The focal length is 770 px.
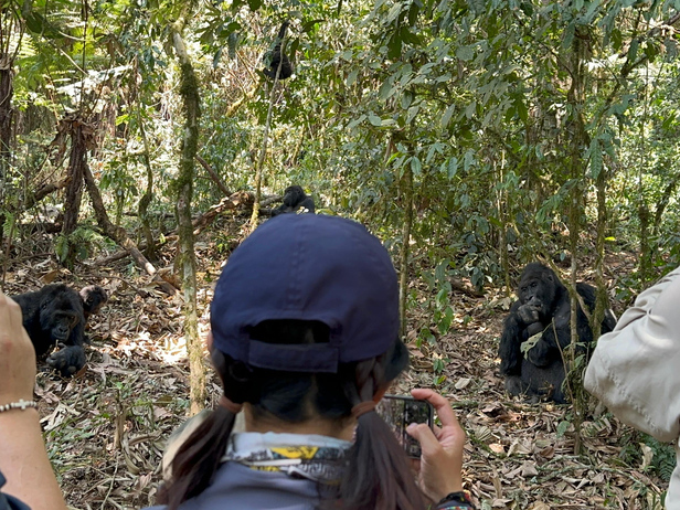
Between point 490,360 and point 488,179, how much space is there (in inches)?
78.1

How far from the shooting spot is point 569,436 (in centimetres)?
504

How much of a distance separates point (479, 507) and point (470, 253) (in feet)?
13.8

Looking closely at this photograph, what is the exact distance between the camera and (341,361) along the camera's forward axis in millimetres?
1160

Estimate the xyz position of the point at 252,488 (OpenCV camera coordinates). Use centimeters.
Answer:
(-13, 35, 116)

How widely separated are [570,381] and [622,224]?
14.3 ft

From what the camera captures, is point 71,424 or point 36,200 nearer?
point 71,424

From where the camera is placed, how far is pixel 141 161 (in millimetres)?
8733

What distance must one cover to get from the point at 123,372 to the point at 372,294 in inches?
217

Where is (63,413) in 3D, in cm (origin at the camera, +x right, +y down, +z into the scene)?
(-195, 112, 547)

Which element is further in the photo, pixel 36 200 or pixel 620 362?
pixel 36 200

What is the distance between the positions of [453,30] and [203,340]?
3140 millimetres

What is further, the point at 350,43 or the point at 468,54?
the point at 350,43

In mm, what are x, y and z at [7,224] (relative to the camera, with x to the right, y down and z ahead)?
(-3419, -311, 8027)

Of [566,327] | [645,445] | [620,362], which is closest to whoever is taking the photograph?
[620,362]

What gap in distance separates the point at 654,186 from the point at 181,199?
6.39 metres

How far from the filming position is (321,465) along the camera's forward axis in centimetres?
115

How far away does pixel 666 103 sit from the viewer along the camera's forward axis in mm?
8016

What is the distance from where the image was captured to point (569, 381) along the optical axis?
16.9 ft

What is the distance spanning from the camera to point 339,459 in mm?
1145

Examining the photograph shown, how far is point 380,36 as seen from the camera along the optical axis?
4.37 meters

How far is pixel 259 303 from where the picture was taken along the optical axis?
3.83 feet

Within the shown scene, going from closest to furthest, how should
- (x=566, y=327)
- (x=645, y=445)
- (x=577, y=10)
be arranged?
(x=577, y=10), (x=645, y=445), (x=566, y=327)
